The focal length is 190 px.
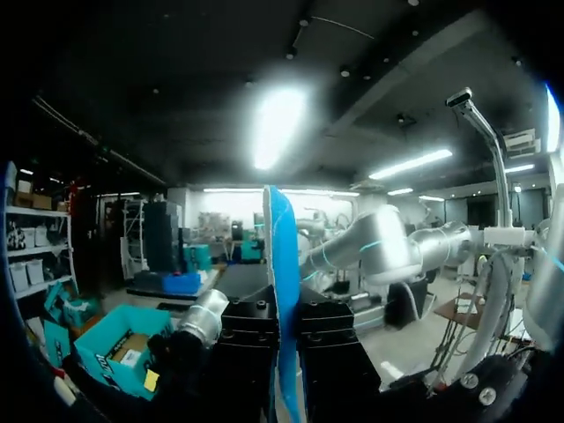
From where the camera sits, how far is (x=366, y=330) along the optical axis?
164.9 centimetres

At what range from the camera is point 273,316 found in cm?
7.7

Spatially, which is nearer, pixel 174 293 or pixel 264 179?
pixel 174 293

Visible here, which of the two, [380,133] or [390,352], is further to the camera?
[380,133]

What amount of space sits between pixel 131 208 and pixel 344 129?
475.5 cm

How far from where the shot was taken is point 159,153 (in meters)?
3.888

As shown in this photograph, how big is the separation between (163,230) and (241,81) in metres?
2.179

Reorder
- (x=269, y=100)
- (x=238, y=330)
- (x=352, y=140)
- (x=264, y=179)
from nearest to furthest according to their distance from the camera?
(x=238, y=330)
(x=269, y=100)
(x=352, y=140)
(x=264, y=179)

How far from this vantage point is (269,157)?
3.519 meters

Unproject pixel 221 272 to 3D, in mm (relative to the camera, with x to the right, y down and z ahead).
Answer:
(-788, 660, 2057)

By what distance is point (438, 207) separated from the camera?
4.783 meters

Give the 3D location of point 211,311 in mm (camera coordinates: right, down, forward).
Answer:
(-192, 238, 401)

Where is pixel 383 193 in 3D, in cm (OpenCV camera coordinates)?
(373.9, -93.1, 654.7)

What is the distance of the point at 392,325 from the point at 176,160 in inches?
240.72

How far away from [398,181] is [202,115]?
246.99 inches

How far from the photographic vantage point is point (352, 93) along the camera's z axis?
2.108 metres

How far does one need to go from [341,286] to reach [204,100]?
345.3 cm

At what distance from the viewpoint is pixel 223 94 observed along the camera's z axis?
7.444ft

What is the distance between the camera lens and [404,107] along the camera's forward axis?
2.384m

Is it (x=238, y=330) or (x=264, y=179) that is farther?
(x=264, y=179)

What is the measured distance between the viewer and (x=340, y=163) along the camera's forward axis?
512.5 centimetres

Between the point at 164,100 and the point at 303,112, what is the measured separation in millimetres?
2390

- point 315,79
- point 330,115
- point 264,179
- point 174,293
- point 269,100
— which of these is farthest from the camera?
point 264,179
